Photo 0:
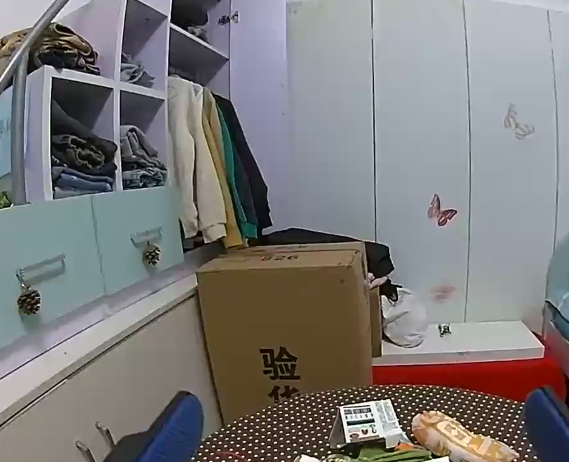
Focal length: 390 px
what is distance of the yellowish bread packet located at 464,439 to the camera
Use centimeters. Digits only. 36.1
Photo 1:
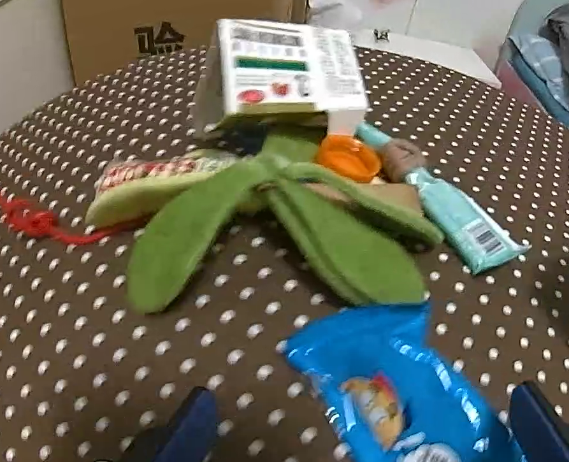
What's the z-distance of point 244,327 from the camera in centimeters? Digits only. 13.9
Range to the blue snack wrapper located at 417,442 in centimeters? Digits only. 9.8
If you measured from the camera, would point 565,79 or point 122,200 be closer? point 122,200
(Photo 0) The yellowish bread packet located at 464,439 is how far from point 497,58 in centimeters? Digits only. 158.4
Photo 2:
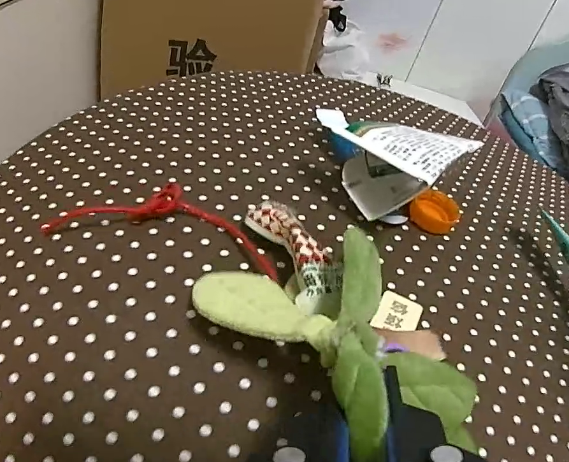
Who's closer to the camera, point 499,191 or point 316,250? point 316,250
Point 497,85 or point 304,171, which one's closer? point 304,171
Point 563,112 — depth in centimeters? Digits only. 105.5
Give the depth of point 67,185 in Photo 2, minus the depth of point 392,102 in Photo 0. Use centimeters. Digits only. -133.7
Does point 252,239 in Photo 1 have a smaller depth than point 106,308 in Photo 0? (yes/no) yes
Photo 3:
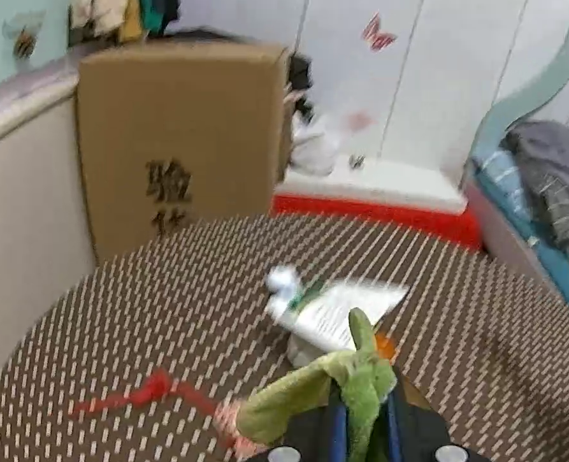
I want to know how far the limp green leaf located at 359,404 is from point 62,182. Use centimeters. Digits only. 85.9
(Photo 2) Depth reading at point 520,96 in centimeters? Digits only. 126.8
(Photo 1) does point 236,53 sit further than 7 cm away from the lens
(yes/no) yes
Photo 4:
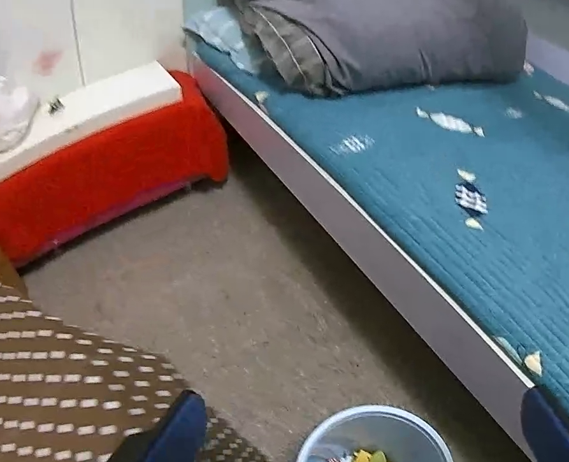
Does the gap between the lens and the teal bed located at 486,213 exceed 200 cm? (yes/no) no
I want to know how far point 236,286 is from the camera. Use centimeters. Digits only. 105.8
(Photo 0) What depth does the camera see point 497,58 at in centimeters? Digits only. 138.6
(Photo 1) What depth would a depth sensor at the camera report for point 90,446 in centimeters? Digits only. 10.7
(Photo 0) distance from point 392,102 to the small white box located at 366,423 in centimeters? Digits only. 140.8
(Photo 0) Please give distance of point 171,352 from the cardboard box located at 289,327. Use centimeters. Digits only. 32.0
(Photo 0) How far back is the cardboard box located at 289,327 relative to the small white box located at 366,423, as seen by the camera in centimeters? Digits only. 59.5
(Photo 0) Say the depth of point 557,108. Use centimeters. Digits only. 133.0
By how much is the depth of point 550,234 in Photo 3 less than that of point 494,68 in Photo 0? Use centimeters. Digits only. 38.7
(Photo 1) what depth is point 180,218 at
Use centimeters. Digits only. 13.8
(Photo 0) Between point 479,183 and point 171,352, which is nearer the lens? point 171,352
